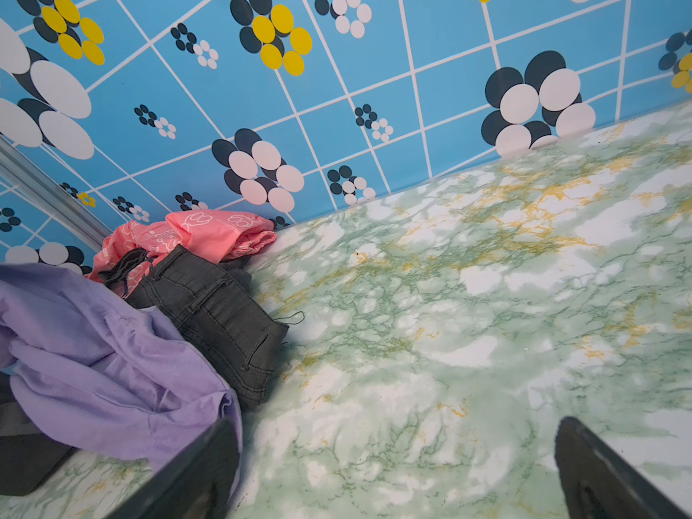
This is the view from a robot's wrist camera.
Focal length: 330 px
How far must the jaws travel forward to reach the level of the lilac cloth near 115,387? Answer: 19.8 centimetres
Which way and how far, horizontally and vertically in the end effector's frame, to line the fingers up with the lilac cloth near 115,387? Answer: left: 30.2 centimetres; down: 20.3 centimetres
